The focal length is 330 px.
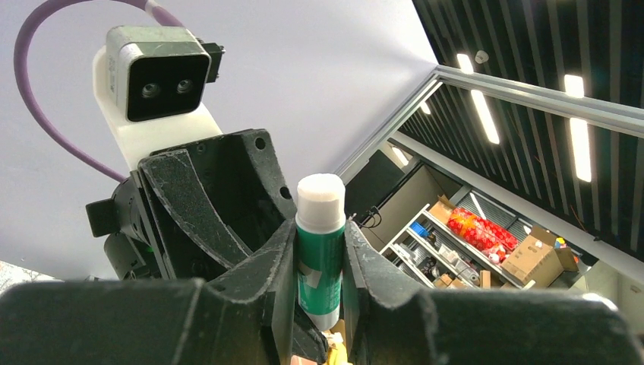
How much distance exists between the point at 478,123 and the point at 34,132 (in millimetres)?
3966

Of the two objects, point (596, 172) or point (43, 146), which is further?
point (596, 172)

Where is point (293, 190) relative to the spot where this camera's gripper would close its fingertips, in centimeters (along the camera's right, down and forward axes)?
(-7.4, -0.7, 68.5)

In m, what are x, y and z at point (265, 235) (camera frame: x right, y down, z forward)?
(-0.034, 0.029, 0.192)

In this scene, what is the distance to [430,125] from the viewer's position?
4.64 meters

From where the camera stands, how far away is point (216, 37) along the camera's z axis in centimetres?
59.7

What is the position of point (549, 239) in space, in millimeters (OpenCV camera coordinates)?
(2292, 547, 3280)

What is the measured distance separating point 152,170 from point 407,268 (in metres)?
4.28

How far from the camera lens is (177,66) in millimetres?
168

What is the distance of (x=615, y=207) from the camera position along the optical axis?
3.12m

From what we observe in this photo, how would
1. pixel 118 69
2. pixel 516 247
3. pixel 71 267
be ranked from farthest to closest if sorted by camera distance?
pixel 516 247 > pixel 71 267 > pixel 118 69

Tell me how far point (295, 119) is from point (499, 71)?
2.90 metres

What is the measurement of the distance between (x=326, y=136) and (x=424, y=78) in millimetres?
308

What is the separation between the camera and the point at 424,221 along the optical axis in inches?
172.11

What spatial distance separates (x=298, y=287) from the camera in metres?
0.14

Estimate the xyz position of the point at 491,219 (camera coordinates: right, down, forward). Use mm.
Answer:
(2213, 439, 4275)

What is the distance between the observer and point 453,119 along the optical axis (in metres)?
4.10

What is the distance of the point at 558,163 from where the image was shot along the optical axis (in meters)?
3.16

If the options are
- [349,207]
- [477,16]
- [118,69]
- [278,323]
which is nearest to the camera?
[278,323]

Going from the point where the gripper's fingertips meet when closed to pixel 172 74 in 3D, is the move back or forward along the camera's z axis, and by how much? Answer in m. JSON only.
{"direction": "forward", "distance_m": 0.020}

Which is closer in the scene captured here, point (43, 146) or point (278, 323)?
point (278, 323)

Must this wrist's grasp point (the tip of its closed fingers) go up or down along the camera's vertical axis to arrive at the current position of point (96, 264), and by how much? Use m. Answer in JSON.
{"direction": "down", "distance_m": 0.150}

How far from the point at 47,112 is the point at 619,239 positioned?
459.0 cm

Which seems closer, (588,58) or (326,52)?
(326,52)

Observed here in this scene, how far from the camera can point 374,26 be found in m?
0.72

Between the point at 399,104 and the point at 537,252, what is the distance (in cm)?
323.2

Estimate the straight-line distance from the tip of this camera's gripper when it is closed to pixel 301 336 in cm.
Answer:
4.9
